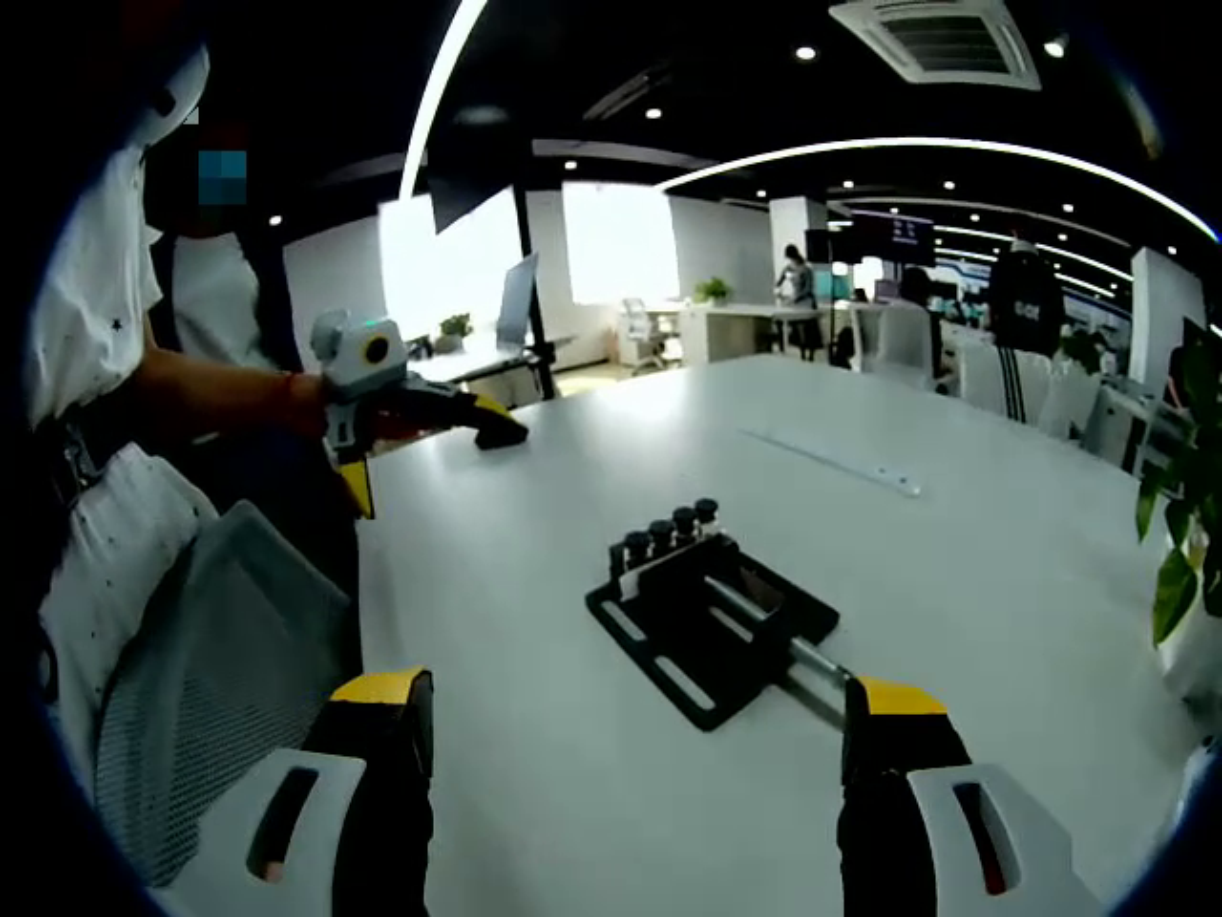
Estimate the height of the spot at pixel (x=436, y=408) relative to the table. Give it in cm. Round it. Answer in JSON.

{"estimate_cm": 15}

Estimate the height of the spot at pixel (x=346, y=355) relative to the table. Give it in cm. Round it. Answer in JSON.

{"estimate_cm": 22}

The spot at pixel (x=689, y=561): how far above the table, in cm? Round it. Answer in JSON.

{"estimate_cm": 4}

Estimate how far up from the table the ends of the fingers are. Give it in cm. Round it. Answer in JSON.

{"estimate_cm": 12}

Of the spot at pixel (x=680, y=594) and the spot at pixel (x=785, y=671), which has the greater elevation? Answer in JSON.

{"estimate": "spot at pixel (x=680, y=594)"}

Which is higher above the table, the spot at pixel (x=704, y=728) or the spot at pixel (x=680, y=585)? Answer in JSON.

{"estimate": "spot at pixel (x=680, y=585)"}

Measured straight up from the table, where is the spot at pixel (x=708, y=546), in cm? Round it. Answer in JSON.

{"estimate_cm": 5}

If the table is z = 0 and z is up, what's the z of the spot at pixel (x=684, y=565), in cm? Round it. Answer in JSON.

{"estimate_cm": 4}

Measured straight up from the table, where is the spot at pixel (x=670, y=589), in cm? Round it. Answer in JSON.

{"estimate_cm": 4}

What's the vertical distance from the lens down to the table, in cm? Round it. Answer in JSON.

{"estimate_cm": 23}

